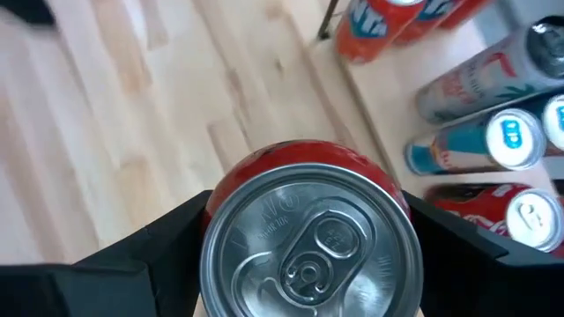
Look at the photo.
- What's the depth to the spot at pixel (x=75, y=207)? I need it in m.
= 0.367
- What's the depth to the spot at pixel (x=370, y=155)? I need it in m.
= 0.408
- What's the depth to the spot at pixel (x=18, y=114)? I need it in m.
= 0.373
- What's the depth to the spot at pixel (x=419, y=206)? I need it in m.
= 0.090
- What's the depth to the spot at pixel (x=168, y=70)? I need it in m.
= 0.397
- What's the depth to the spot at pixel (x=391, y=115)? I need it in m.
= 0.370
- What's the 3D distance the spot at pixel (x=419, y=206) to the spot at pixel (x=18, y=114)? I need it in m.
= 0.485
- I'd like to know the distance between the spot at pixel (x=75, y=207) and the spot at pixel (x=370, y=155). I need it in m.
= 0.401
